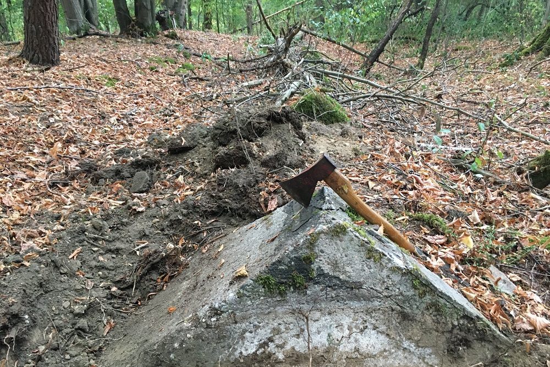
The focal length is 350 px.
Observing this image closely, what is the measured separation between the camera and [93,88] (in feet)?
21.7

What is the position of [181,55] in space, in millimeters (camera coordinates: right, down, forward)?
(-2679, -3683, 10094)

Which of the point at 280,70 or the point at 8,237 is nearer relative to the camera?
the point at 8,237

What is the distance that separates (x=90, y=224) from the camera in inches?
130

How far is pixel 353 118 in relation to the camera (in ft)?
18.2

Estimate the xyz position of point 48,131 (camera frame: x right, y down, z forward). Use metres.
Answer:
(-3.16, -0.73, 4.90)

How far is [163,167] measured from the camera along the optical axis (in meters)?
4.25

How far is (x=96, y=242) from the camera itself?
3.15 metres

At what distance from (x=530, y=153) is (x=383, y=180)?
2.61 m

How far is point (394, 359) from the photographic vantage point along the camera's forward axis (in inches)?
75.5

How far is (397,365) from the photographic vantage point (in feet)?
6.24

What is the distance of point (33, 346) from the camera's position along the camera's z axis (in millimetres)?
2293

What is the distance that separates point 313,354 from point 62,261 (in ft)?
7.22

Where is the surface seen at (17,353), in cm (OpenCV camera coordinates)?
(-165, 109, 225)

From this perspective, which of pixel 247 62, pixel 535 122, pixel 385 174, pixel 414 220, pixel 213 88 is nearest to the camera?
pixel 414 220

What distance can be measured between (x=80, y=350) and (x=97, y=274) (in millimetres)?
687

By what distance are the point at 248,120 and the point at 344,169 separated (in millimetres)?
1272

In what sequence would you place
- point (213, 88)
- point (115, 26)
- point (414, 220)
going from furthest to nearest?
point (115, 26) → point (213, 88) → point (414, 220)

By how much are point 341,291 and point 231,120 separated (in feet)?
9.28

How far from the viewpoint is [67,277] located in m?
2.78

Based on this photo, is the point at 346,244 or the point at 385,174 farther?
the point at 385,174

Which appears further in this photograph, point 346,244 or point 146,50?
point 146,50

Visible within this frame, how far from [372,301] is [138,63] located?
8.47 meters
